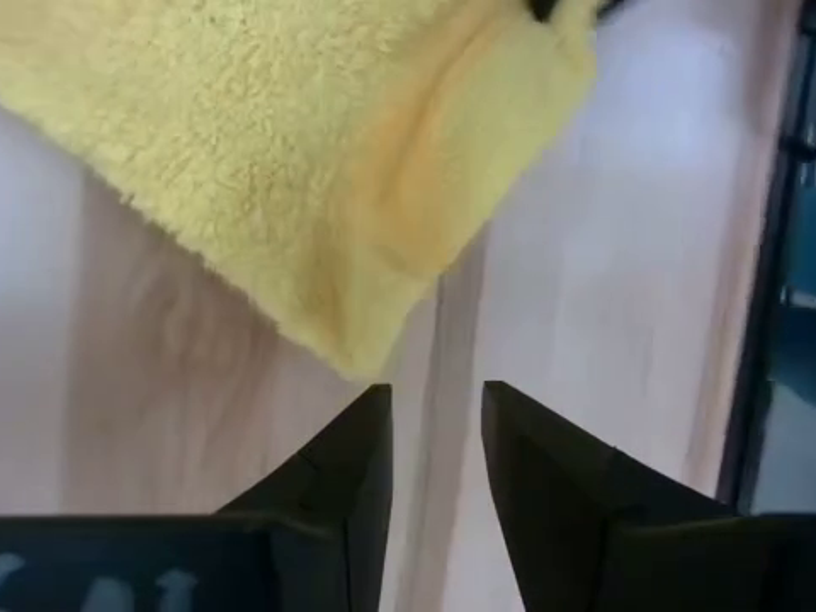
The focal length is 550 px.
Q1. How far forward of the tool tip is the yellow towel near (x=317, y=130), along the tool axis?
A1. 42 mm

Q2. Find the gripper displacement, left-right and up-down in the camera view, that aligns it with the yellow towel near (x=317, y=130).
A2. 26 mm to the left / 51 mm up

